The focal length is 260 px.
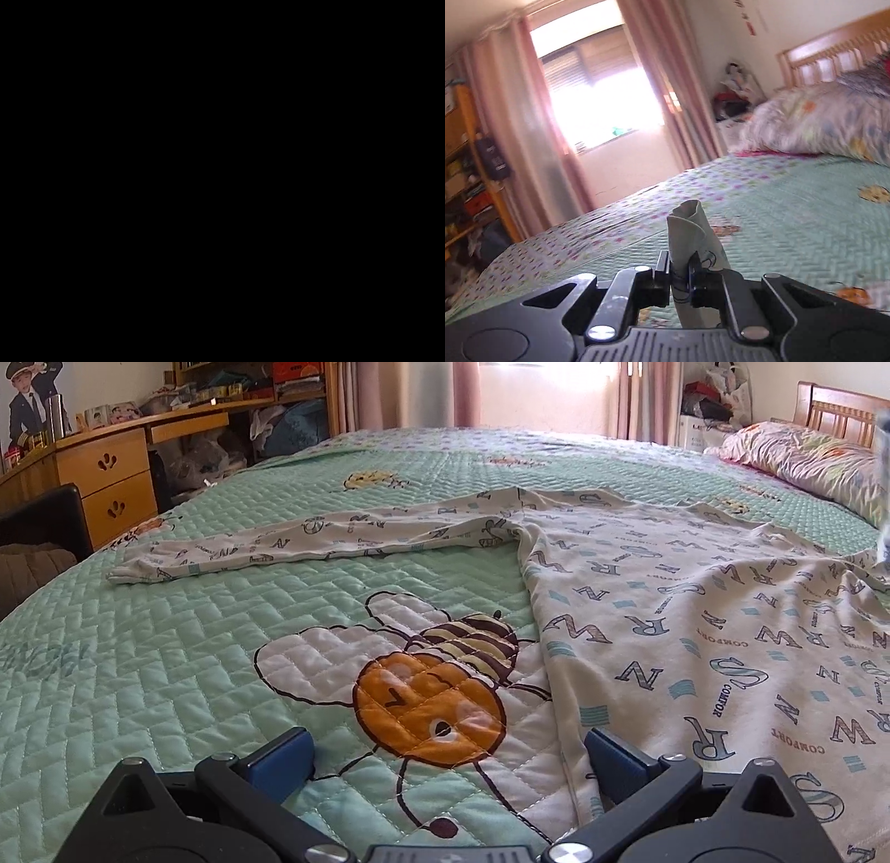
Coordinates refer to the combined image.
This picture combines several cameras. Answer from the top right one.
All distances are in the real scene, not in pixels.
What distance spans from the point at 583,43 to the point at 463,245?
259.9 cm

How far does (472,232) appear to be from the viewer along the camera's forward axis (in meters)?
1.782

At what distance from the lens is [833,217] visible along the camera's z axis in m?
0.453

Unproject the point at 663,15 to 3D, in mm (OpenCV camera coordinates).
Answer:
(-56, -1580, 2142)

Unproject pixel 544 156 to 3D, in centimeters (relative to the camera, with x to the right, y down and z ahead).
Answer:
(-108.3, -22.6, 211.6)

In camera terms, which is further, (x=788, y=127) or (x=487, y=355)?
(x=788, y=127)

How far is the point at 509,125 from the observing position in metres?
2.012

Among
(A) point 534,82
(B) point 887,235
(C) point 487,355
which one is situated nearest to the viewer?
(C) point 487,355

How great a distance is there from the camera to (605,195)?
232.4 centimetres

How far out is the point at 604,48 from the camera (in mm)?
2862

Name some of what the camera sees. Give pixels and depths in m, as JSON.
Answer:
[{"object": "wooden headboard", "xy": [855, 43], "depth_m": 0.898}, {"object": "floral pillow", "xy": [837, 130], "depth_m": 0.683}, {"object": "shirt fabric", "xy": [689, 232], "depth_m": 0.111}]

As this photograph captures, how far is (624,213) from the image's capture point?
3.798 feet

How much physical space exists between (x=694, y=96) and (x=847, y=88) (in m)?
1.679

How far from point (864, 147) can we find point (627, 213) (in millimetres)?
948

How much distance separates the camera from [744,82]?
7.155 feet

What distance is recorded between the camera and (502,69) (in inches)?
77.01

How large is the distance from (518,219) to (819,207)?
88.28 inches

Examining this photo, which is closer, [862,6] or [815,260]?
[815,260]
